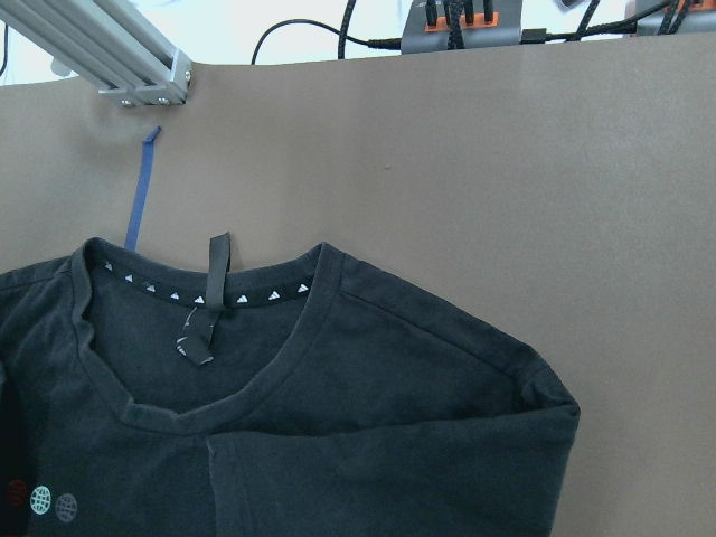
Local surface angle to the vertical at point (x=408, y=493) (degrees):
88°
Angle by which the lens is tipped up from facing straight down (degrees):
21°
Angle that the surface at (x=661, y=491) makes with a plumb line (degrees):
90°
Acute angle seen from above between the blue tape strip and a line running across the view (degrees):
80°
